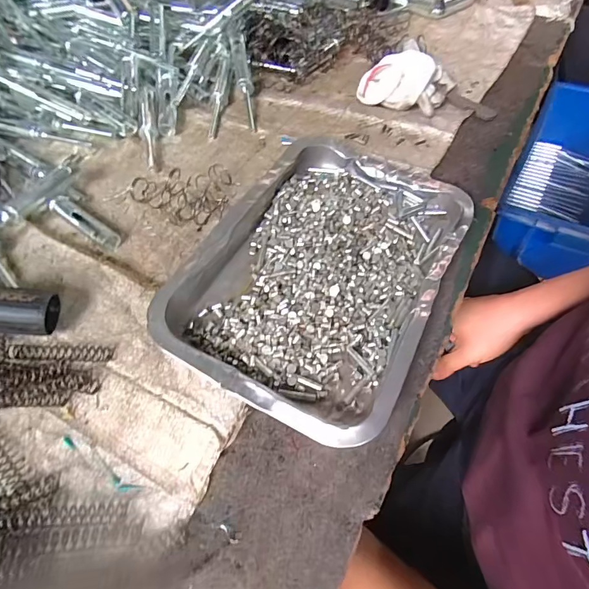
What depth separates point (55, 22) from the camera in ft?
1.66

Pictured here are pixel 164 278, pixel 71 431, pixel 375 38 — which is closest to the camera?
pixel 71 431

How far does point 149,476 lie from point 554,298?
37.5cm

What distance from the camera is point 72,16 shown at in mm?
512

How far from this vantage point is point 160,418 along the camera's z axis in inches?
11.25

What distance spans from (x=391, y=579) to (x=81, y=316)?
1.042ft

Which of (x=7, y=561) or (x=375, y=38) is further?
(x=375, y=38)

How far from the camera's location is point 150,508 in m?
0.26

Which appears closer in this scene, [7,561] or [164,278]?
[7,561]

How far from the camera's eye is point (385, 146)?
1.386ft

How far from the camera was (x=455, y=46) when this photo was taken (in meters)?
0.52

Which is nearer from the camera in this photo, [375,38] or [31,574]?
[31,574]

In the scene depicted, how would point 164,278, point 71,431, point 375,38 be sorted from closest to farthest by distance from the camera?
1. point 71,431
2. point 164,278
3. point 375,38

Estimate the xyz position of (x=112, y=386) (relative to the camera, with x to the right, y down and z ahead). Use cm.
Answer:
(-13.2, 6.8, 30.0)

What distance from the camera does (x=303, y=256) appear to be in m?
0.34

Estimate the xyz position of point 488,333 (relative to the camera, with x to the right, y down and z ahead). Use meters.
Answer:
(0.199, 0.040, 0.387)

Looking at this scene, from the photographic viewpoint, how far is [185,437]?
27.7 centimetres

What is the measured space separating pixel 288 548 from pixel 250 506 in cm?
3.4

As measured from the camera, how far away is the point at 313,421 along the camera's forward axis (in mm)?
250

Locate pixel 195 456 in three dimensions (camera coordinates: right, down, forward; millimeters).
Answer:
(-64, 108, 269)

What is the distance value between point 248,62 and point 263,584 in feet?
1.72

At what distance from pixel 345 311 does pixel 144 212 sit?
0.22 m

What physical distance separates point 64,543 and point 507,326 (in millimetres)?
391
